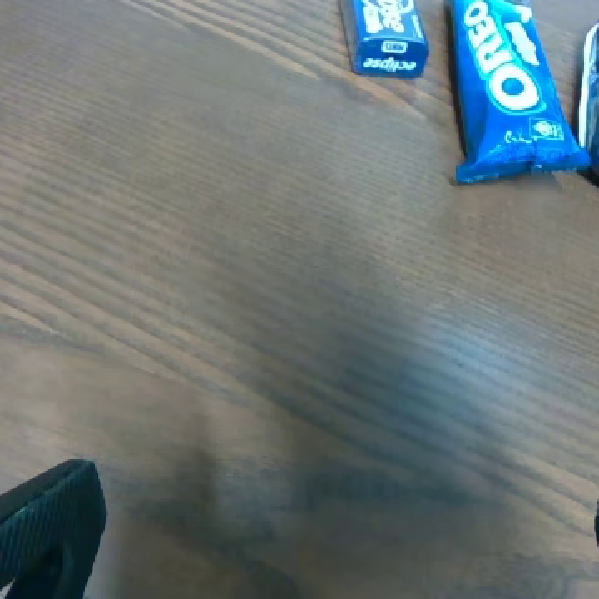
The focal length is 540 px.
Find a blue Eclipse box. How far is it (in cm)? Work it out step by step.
Position in the image: (381, 35)
Edge pixels: (348, 39), (425, 39)
Size in the image = 425 − 348 = 77 px
Actual size ≈ 4.1 cm
Distance = focal length × actual size ÷ size in the image = 540 × 4.1 ÷ 77 = 28.8 cm
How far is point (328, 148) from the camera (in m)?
0.264
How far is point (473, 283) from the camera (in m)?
0.238
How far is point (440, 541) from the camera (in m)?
0.181
